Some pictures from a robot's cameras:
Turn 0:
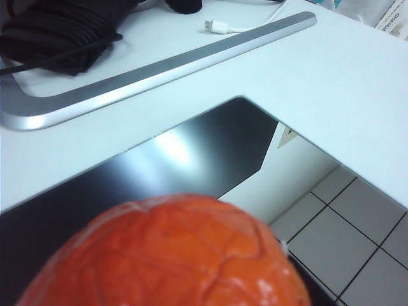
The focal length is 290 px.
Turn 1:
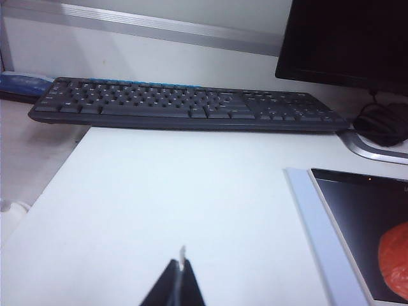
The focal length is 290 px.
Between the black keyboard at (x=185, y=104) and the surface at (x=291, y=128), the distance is 15.9 cm.
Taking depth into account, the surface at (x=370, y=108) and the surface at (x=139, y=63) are 43.5 cm apart.
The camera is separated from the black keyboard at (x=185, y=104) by 41.5 cm.
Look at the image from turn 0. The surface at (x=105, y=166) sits 16.6 cm from the camera.
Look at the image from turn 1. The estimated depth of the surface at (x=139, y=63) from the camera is 56.3 cm.
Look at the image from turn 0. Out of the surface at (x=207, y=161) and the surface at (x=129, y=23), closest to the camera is the surface at (x=207, y=161).
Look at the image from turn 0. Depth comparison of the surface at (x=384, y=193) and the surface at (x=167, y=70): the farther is the surface at (x=167, y=70).
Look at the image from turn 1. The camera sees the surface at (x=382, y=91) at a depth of 41.1 cm.
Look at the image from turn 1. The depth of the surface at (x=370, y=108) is 52.0 cm.
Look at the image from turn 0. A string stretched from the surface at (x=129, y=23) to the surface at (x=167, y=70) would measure 10.0 cm.
